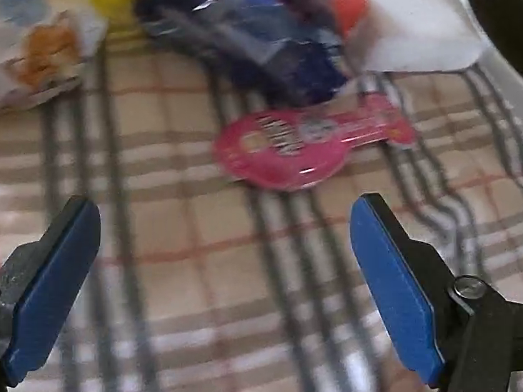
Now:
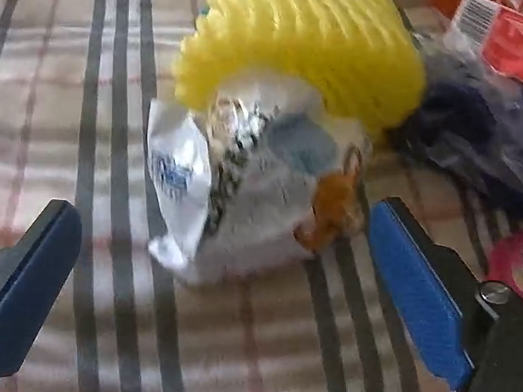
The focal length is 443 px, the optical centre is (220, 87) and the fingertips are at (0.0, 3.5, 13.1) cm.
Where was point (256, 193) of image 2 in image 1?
out of view
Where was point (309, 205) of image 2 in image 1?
[19, 48]
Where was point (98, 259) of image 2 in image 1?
out of view
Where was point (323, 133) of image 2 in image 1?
[39, 1]
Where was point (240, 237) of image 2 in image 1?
out of view
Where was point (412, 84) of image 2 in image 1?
out of view
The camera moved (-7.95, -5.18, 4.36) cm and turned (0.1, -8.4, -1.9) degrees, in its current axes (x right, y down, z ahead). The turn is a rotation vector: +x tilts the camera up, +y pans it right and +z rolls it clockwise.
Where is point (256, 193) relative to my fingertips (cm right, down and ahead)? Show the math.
Match in image 1: out of view, so can't triangulate
Depth by eye ~ 12.2 cm
Right of the camera = (x - centre x) * depth / focal length = (256 - 220) * 12.2 / 443 = 1.0 cm
Down from the camera = (y - centre y) * depth / focal length = (193 - 87) * 12.2 / 443 = 2.9 cm
From the fingertips = (right, down, depth) - fingertips = (1.0, 2.9, 12.2) - (0.0, 3.5, 13.1) = (1.0, -0.6, -0.9) cm
Between the fingers? yes
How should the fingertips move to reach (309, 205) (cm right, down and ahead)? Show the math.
Match in image 1: (19, 48)
Lens distortion: too large to triangulate
Depth by eye ~ 12.6 cm
Right of the camera ~ 2.6 cm
Down from the camera ~ 3.5 cm
From the fingertips = (right, down, depth) - fingertips = (2.6, 3.5, 12.6) - (0.0, 3.5, 13.1) = (2.6, 0.0, -0.5) cm
Between the fingers? maybe
